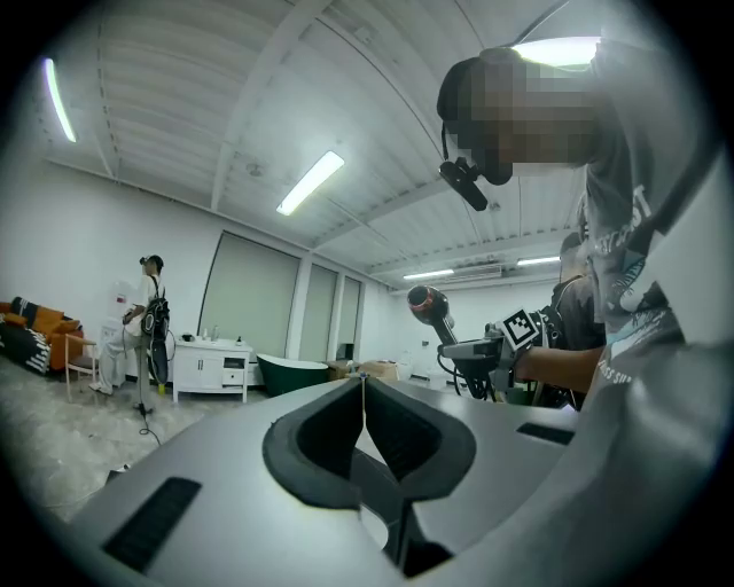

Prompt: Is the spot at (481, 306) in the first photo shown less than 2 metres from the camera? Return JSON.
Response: {"estimate": false}

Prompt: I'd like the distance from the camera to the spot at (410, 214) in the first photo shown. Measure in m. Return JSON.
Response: {"estimate_m": 2.36}

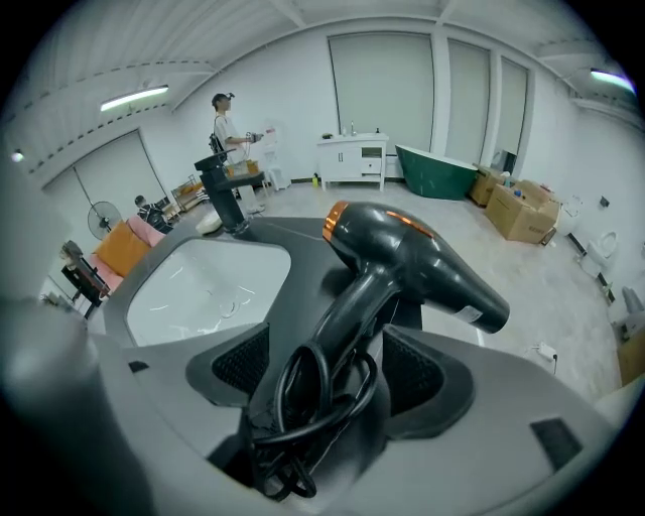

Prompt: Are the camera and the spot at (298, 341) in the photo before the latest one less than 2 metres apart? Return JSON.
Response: {"estimate": false}

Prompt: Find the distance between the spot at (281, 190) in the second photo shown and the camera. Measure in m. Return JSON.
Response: {"estimate_m": 2.76}

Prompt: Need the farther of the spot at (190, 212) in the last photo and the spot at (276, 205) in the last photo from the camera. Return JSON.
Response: {"estimate": "spot at (190, 212) in the last photo"}

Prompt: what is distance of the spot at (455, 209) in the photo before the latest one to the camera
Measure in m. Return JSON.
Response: {"estimate_m": 2.14}

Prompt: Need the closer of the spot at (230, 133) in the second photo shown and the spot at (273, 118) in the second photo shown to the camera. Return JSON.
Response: {"estimate": "spot at (230, 133) in the second photo shown"}

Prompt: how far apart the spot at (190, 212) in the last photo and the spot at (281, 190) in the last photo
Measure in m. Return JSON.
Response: {"estimate_m": 2.55}

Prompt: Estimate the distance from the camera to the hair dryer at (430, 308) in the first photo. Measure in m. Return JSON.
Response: {"estimate_m": 0.38}

